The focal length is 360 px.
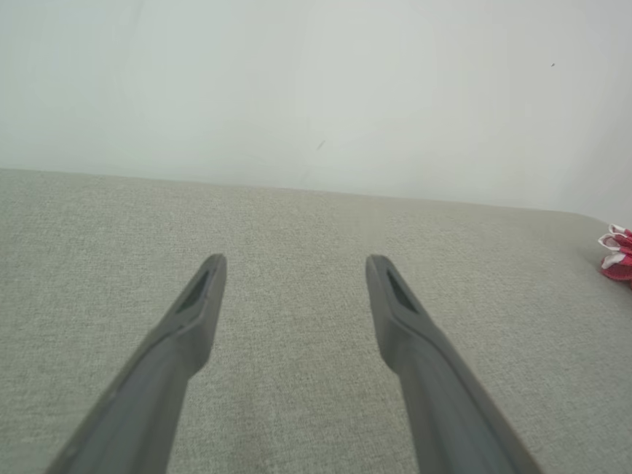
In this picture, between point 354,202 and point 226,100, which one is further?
point 226,100

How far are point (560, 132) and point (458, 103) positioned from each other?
26.1 centimetres

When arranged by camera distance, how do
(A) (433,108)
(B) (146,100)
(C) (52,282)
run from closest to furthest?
(C) (52,282) → (B) (146,100) → (A) (433,108)

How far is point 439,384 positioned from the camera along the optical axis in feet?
0.217

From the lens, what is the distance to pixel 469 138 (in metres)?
0.624

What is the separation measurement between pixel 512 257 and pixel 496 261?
0.031m

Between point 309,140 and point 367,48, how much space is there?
0.144 m

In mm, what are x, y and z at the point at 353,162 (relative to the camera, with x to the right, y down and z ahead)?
(59, -121, 572)

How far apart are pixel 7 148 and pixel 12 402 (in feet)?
1.292

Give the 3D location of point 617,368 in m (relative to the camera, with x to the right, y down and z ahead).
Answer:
(0.218, 0.095, 0.266)

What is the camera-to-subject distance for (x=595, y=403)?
0.230 m

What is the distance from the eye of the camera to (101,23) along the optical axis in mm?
356

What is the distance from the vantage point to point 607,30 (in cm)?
59.4

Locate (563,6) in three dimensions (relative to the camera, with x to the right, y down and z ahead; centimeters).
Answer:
(37.6, -35.1, 54.1)

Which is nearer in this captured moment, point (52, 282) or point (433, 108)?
point (52, 282)

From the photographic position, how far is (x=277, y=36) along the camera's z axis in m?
0.426

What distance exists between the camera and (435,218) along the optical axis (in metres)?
0.407

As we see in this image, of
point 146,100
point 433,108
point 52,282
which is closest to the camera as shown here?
point 52,282

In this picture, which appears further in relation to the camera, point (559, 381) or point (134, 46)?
point (134, 46)

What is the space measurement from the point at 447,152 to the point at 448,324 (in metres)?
0.449

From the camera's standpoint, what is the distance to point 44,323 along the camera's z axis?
0.539 feet

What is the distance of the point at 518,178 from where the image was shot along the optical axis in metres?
0.721

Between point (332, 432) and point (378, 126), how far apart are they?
1.550ft
